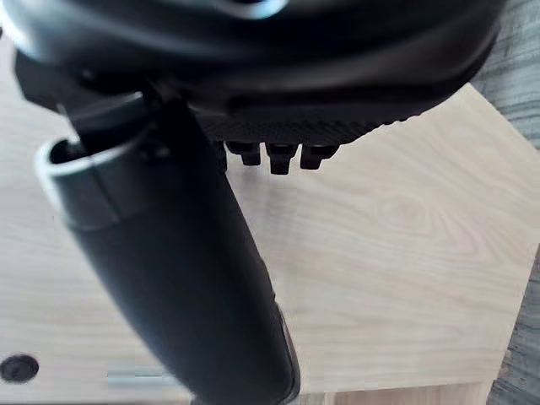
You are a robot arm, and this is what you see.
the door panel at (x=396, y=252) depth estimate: 0.320m.
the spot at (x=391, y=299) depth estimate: 0.331m.
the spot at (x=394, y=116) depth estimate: 0.066m.
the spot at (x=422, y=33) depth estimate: 0.045m.
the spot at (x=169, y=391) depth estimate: 0.232m.
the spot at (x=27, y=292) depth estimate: 0.178m.
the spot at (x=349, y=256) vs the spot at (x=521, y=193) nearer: The spot at (x=349, y=256).
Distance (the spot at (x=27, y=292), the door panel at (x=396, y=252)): 0.358m.
